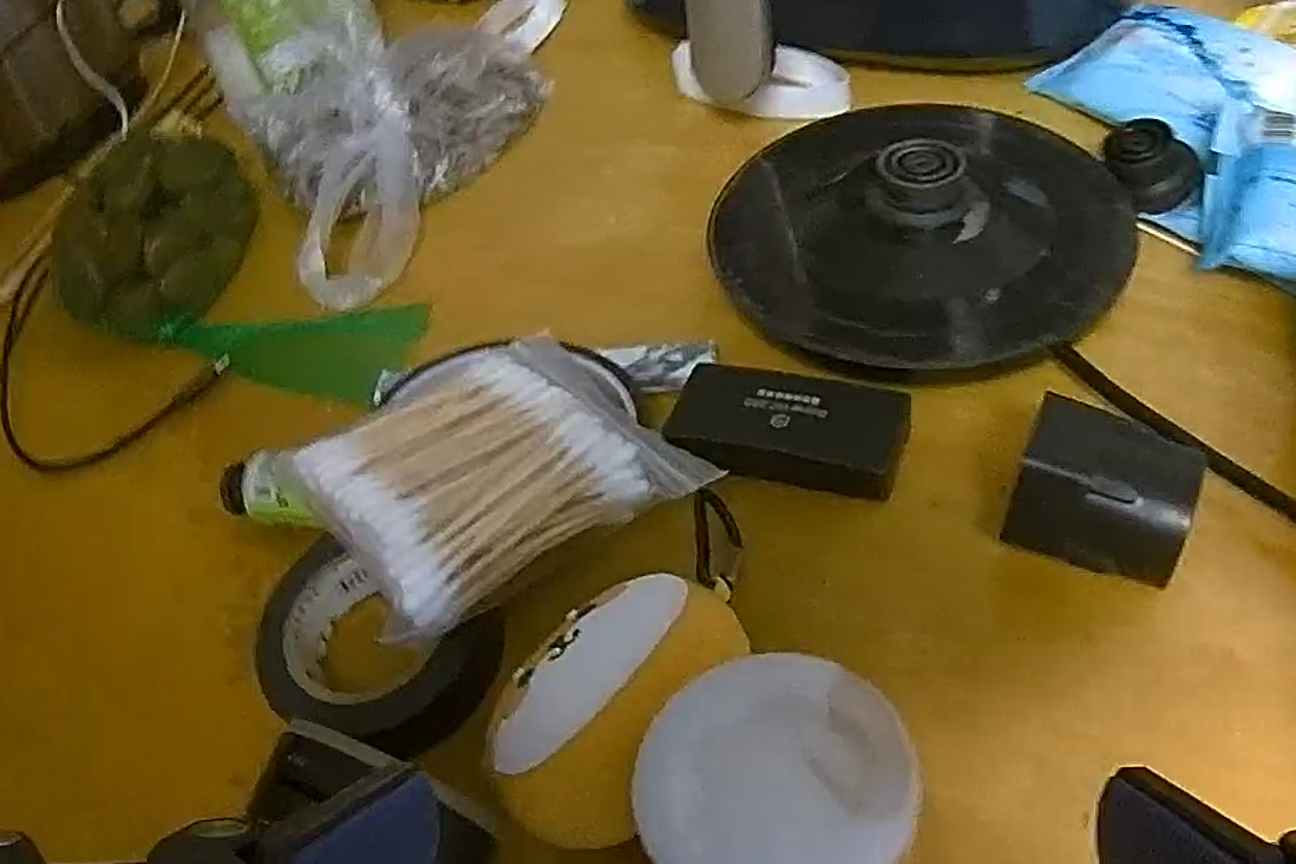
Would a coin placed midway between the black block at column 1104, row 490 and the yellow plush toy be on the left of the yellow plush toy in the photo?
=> No
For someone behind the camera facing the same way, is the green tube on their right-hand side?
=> No
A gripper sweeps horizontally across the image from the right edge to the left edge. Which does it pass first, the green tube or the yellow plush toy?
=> The yellow plush toy
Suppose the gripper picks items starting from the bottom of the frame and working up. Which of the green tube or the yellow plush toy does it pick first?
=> The yellow plush toy
